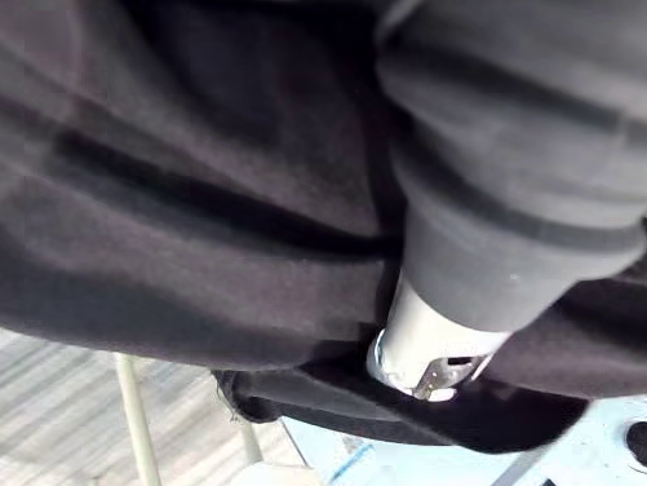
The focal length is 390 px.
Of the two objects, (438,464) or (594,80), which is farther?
(438,464)

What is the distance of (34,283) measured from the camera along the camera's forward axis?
0.341 ft

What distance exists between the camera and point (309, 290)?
93 mm

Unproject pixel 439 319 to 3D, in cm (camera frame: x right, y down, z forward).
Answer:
(2.3, 1.5, 7.5)

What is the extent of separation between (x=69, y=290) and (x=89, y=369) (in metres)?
0.952

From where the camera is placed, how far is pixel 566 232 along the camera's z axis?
51 millimetres

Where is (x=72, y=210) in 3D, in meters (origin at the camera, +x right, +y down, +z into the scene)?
(-0.053, -0.007, 0.090)

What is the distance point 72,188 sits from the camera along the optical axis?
3.39 inches

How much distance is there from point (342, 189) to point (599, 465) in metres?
0.407

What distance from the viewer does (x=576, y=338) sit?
0.106m

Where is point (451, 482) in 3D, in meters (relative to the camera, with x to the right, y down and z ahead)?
(0.125, 0.234, 0.366)

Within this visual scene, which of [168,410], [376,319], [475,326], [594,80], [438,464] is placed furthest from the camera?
[168,410]

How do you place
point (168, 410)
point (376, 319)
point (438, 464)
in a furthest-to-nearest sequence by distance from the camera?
point (168, 410)
point (438, 464)
point (376, 319)

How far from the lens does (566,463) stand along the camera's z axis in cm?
33.6

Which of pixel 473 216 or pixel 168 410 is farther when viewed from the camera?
pixel 168 410

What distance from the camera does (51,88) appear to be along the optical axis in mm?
80

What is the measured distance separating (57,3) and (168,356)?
9.0 cm

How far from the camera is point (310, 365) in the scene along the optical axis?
0.111m

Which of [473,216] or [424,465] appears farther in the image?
[424,465]

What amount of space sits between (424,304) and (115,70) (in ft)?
0.242

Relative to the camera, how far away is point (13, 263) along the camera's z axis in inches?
4.06

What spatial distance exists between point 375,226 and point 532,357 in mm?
66

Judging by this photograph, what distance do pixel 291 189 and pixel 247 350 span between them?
53 mm
